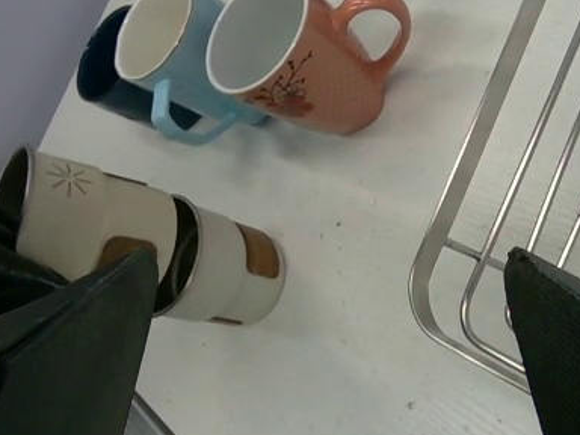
Query: A puck slides from the light blue cup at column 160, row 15 horizontally toward the left border of the image. Will it go over the image's central vertical line?
Result: no
Query: Would moving the salmon-pink mug a bit to the right, as the camera sees it, bring it sideways closer to the light blue cup?
Result: no
